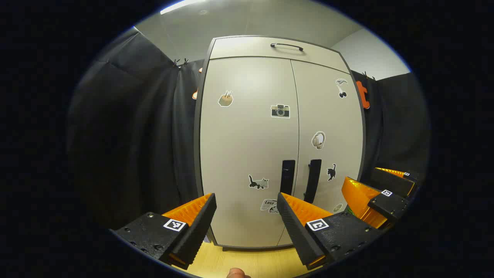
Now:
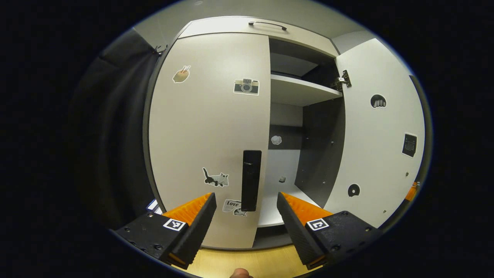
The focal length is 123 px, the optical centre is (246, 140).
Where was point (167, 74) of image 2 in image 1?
[211, 97]
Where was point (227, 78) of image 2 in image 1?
[265, 104]
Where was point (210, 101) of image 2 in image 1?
[254, 123]
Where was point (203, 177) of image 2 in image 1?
[248, 182]
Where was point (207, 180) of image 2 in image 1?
[251, 184]
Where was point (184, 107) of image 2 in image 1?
[233, 128]
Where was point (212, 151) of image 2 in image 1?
[257, 161]
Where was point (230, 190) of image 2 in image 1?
[268, 191]
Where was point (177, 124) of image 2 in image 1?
[227, 141]
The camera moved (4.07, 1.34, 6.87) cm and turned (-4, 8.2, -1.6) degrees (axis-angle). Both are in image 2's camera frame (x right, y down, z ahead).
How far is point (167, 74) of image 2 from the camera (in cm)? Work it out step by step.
Same point in image 1: (211, 97)
Lens distortion: too large to triangulate
Depth by eye: about 17.1 cm
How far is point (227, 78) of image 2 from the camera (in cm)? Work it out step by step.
Same point in image 1: (265, 104)
Lens distortion: too large to triangulate
Depth by eye: about 18.9 cm
